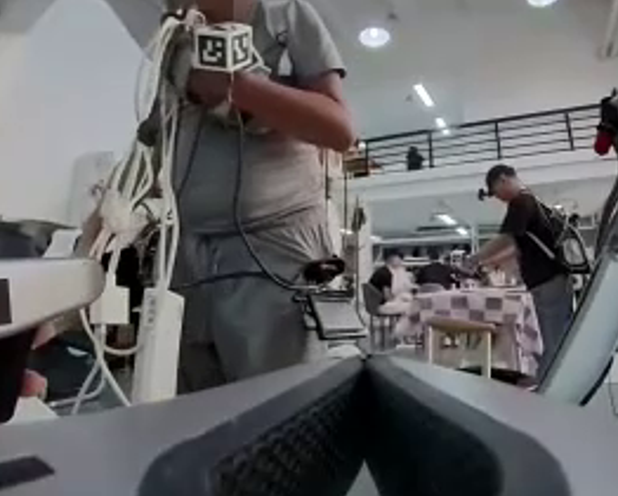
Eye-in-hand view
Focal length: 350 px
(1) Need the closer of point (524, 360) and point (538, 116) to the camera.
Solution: That's point (524, 360).
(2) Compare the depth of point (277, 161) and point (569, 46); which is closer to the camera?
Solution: Point (277, 161) is closest.
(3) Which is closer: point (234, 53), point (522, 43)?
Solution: Point (234, 53), it seems.
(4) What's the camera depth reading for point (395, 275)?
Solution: It's 14.8 ft away.
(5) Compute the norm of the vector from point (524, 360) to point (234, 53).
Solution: Somewhere around 5.7 ft.
